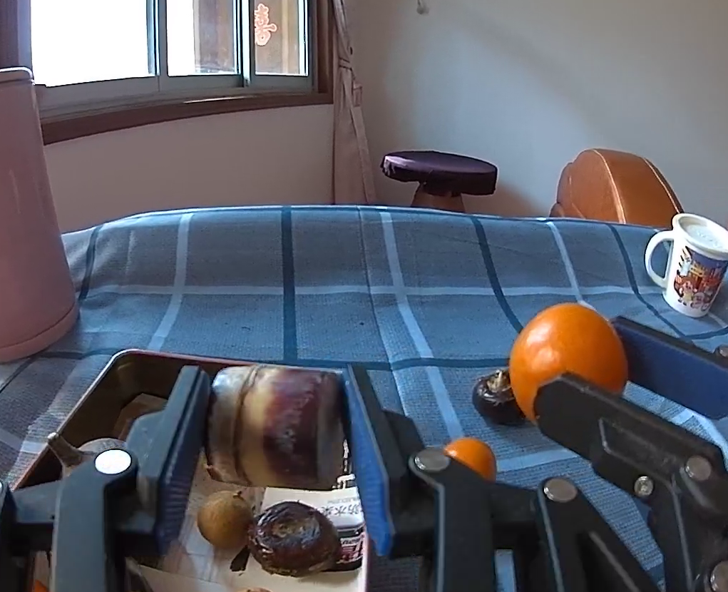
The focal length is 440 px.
Q1. Which is at a greater distance from the camera, the point at 31,215 or the point at 585,322?
A1. point at 31,215

Q2. what is distance of the point at 105,26 to the camera
[cm] Digits only.
A2. 98.1

Q3. Could you estimate how far the point at 65,325 is from the camera? [cm] Digits only.
A3. 30.9

Q4. The point at 413,3 or the point at 59,188: which one is farther away from the camera?
A4. point at 413,3

Q5. depth from camera for the point at 105,516
[cm] Digits only.
A5. 5.7

Q6. The point at 105,26 is how far from the point at 31,215? [cm] Digits only.
A6. 117.2

